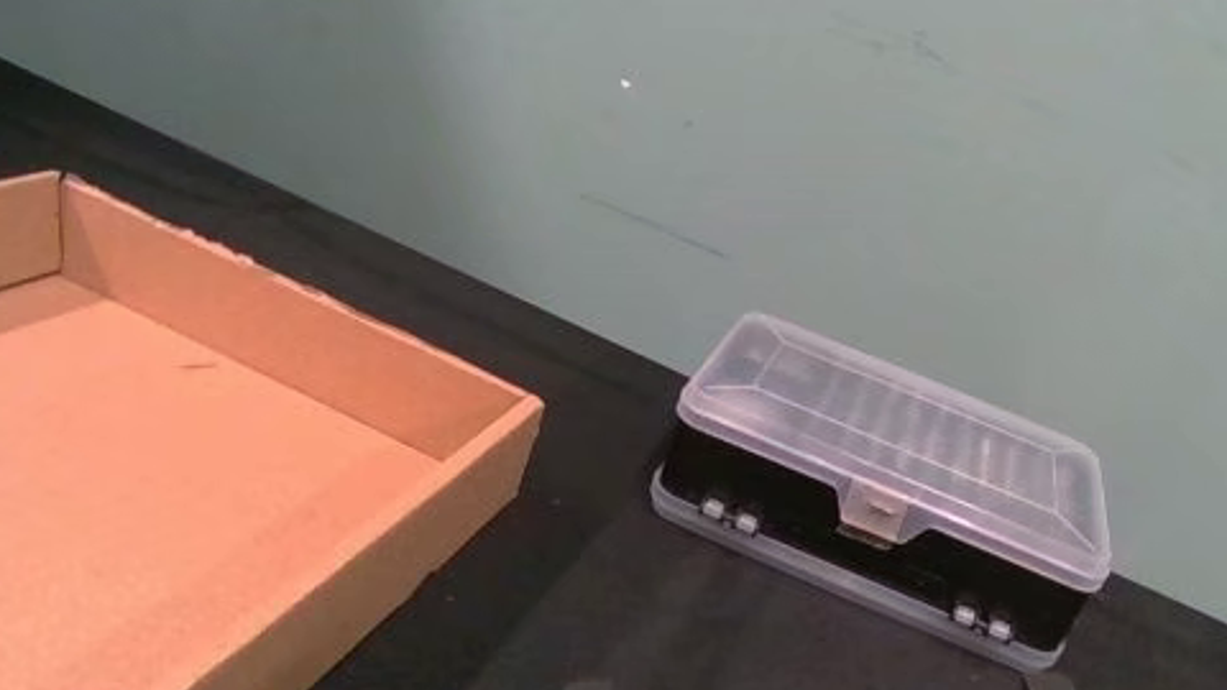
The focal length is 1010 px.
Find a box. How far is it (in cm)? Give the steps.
Location: (911, 497)
Edges: (677, 402), (1105, 578)
Apparent span = sqrt((1105 - 677)^2 + (578 - 402)^2) = 463 px
Real span ≈ 15.1 cm
Distance = focal length * real span / apparent span = 1010 * 15.1 / 463 = 32.9 cm
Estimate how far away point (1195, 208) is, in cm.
60.5
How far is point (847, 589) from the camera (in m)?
0.349
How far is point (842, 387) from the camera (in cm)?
38.0
